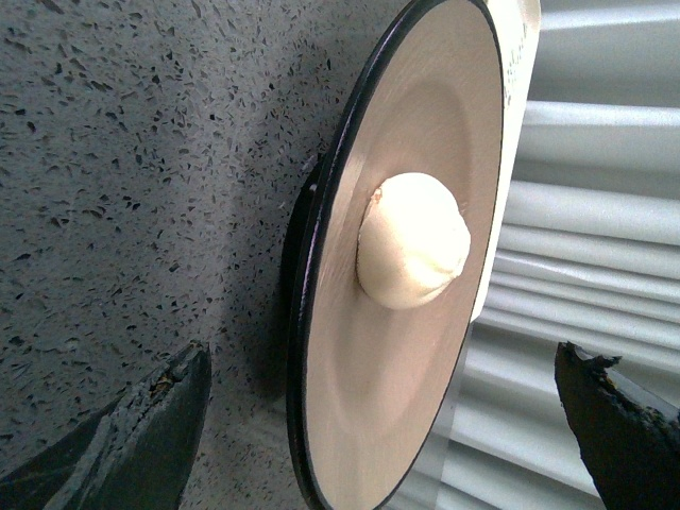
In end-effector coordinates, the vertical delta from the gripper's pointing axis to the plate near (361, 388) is nine centimetres down.
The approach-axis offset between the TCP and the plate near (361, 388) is seven centimetres.
